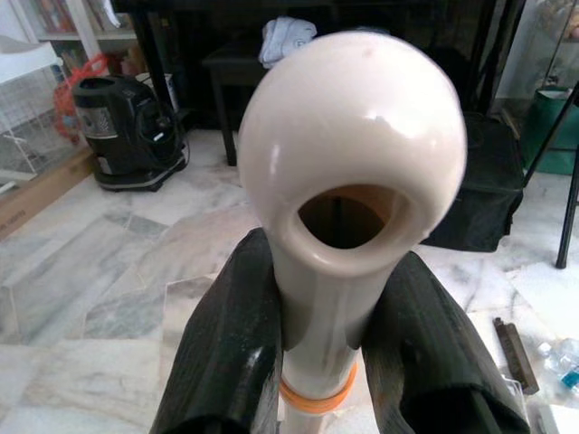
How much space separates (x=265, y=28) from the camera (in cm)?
121.1

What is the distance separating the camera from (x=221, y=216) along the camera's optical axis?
1.259 metres

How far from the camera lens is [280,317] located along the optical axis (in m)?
0.072

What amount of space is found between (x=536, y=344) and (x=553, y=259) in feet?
1.045

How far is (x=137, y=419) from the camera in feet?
2.486

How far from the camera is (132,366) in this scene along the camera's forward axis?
84.4 centimetres

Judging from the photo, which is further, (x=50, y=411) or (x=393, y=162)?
(x=50, y=411)

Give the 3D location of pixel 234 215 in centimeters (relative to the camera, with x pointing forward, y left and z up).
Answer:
(126.0, 20.8, 0.1)

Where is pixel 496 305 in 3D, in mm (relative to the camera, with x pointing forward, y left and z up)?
(927, -510, -227)

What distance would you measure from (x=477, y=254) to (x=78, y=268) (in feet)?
3.893

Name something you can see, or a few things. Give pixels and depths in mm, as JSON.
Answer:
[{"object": "brush handle", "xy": [349, 164], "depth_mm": 61}]

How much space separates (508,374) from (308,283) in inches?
35.84

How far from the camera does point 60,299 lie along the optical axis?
100.2 centimetres

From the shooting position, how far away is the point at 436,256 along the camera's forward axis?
1.068 metres

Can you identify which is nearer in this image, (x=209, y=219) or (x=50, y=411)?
(x=50, y=411)

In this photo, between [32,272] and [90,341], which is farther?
[32,272]

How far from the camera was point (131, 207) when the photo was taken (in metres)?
1.327

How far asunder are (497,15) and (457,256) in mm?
788
